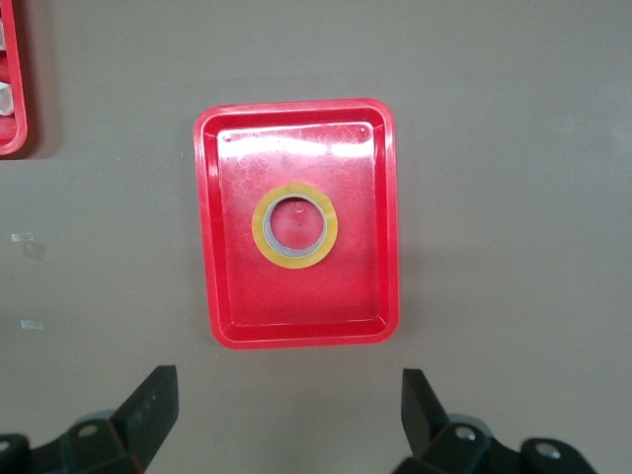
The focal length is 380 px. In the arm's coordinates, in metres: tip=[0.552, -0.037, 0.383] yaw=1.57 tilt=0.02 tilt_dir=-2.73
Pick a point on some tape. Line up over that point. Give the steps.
Tape: at (288, 257)
Spot straight below the gripper: (310, 259)
Offset right in the picture ≈ -0.027 m
Offset up in the picture ≈ 0.003 m
Picture right, in the arm's axes = (cos(yaw), sin(yaw)) = (cos(1.57), sin(1.57)) = (0.001, 1.000)
Picture up, in the arm's axes = (-sin(yaw), cos(yaw)) = (-1.000, 0.001)
Move = offset right × picture right + offset up × picture up = -0.027 × (0.001, 1.000) + 0.003 × (-1.000, 0.001) = (-0.003, -0.027) m
Target = tip + move = (0.552, -0.037) + (-0.003, -0.027) = (0.549, -0.064) m
Distance to move = √((-0.003)² + (-0.027)²) = 0.027 m
Already lined up (within 0.02 m)? 0.027 ≥ 0.02, so no
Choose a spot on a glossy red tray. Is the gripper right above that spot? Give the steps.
Glossy red tray: at (262, 153)
Spot straight below the gripper: (310, 259)
Offset right in the picture ≈ -0.066 m
Offset up in the picture ≈ 0.143 m
Picture right, in the arm's axes = (cos(yaw), sin(yaw)) = (cos(1.57), sin(1.57)) = (0.001, 1.000)
Picture up, in the arm's axes = (-sin(yaw), cos(yaw)) = (-1.000, 0.001)
Move = offset right × picture right + offset up × picture up = -0.066 × (0.001, 1.000) + 0.143 × (-1.000, 0.001) = (-0.143, -0.066) m
Target = tip + move = (0.552, -0.037) + (-0.143, -0.066) = (0.409, -0.103) m
Distance to move = √((-0.143)² + (-0.066)²) = 0.157 m
Lined up (within 0.02 m)? 0.157 ≥ 0.02, so no
